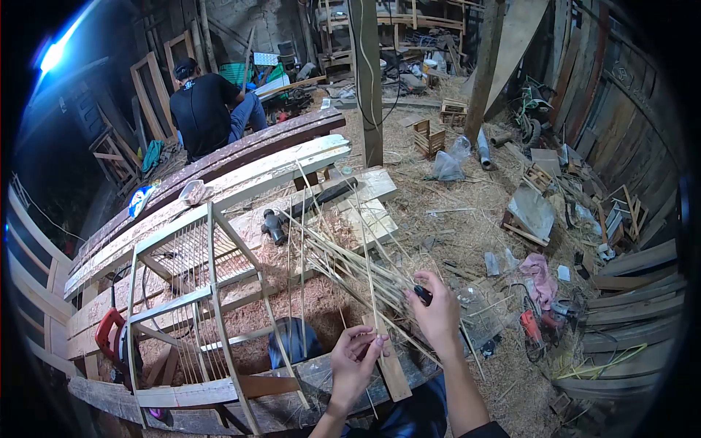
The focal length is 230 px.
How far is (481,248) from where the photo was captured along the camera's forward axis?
3.471 feet

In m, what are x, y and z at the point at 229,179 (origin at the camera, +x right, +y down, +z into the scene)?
(-0.425, -0.150, 0.691)

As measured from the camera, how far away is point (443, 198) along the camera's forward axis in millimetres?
1284

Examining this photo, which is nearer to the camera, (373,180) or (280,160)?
(373,180)

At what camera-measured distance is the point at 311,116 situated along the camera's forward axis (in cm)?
85.8

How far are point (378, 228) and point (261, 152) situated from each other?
56.6 cm

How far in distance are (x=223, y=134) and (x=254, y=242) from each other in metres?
1.05

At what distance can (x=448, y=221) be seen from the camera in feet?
3.84

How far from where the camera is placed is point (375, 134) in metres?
1.15

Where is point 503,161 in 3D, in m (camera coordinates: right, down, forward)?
(1.245, -0.496, 1.481)

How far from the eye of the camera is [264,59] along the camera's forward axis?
7.174 feet

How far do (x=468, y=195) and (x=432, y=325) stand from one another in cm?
120.0

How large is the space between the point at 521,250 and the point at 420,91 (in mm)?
2097

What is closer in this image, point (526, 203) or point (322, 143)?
point (322, 143)

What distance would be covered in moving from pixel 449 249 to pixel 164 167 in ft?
10.09

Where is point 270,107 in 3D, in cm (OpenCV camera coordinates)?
(-89.8, -126.6, 213.5)

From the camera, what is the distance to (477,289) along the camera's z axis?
41.8 cm

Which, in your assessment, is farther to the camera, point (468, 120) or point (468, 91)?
point (468, 91)

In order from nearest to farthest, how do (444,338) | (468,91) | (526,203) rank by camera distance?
1. (444,338)
2. (526,203)
3. (468,91)

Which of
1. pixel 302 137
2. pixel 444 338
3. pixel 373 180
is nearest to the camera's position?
pixel 444 338

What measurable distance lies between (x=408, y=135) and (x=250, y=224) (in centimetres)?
152.7

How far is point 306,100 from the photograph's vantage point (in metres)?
1.94

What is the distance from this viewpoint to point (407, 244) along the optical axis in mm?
1095
